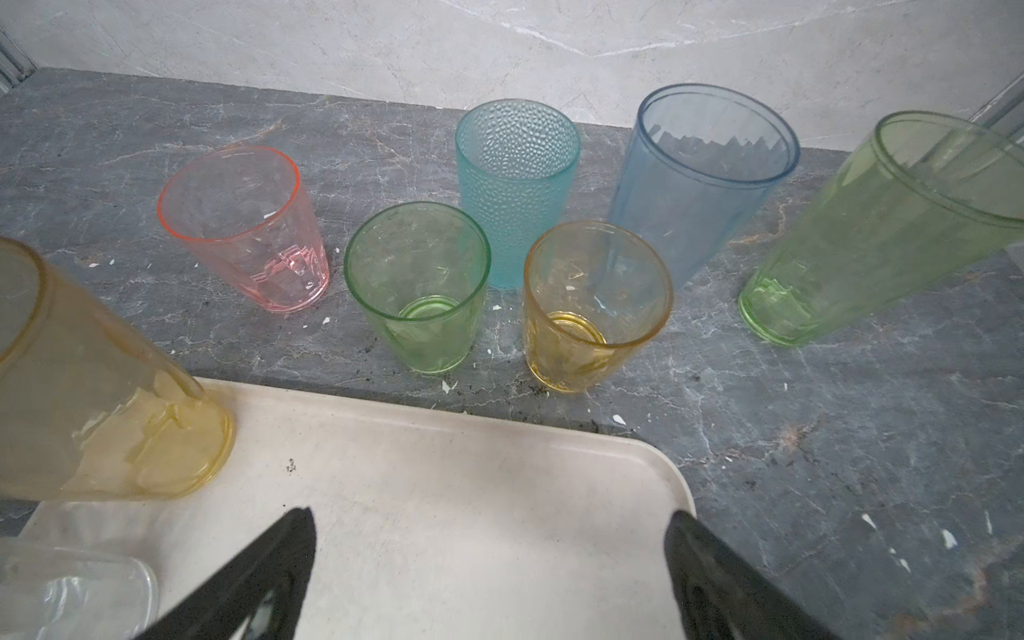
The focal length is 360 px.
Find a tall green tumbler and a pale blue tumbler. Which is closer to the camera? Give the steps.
Tall green tumbler: at (919, 207), depth ≈ 17.7 cm
Pale blue tumbler: at (688, 134), depth ≈ 22.3 cm
Depths: 17.7 < 22.3
Closer: tall green tumbler
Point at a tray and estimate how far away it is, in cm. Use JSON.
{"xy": [492, 527], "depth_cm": 21.7}
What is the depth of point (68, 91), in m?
0.428
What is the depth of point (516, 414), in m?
0.256
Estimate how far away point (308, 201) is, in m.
0.245
